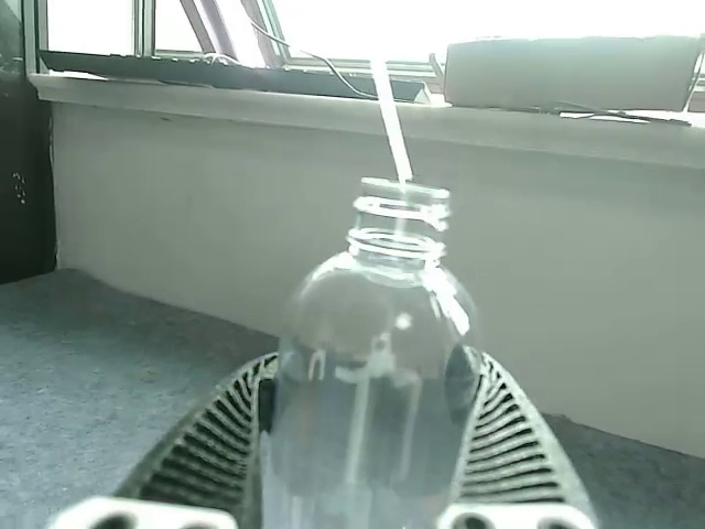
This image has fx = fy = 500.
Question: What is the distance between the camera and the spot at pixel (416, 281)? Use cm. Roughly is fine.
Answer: 13 cm

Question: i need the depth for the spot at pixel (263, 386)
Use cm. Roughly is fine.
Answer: 13 cm

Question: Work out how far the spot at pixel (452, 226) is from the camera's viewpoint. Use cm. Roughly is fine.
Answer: 48 cm

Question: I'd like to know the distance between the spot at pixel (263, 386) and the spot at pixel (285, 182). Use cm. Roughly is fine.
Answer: 44 cm

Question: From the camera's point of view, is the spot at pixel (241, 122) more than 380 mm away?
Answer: yes

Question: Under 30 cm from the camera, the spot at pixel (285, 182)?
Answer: no

